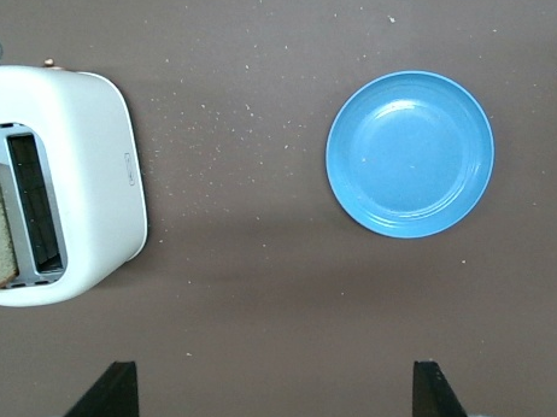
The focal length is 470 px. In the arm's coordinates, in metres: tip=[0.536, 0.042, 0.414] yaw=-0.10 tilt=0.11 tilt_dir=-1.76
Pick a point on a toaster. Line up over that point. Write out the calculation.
Toaster: pixel (52, 125)
Where the gripper would land: (301, 176)
Offset right in the image ≈ -0.214 m
Offset up in the image ≈ 0.076 m
Image right, in the arm's axes = (cos(yaw), sin(yaw)) = (cos(-0.10), sin(-0.10)) = (0.995, -0.100)
Image up, in the arm's axes = (-sin(yaw), cos(yaw)) = (0.100, 0.995)
Move = offset right · image right + offset up · image up = -0.214 · (0.995, -0.100) + 0.076 · (0.100, 0.995) = (-0.205, 0.097) m
Target = tip + move = (0.536, 0.042) + (-0.205, 0.097) = (0.331, 0.139) m
Length of the move = √((-0.205)² + 0.097²) = 0.227 m
Lined up already (within 0.02 m)? 0.227 ≥ 0.02, so no
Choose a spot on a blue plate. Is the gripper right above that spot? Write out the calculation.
Blue plate: pixel (411, 152)
Where the gripper would land: (301, 176)
Offset right in the image ≈ 0.134 m
Offset up in the image ≈ 0.029 m
Image right, in the arm's axes = (cos(yaw), sin(yaw)) = (cos(-0.10), sin(-0.10)) = (0.995, -0.100)
Image up, in the arm's axes = (-sin(yaw), cos(yaw)) = (0.100, 0.995)
Move = offset right · image right + offset up · image up = 0.134 · (0.995, -0.100) + 0.029 · (0.100, 0.995) = (0.136, 0.015) m
Target = tip + move = (0.536, 0.042) + (0.136, 0.015) = (0.672, 0.057) m
Length of the move = √(0.136² + 0.015²) = 0.137 m
Lined up (within 0.02 m)? 0.137 ≥ 0.02, so no
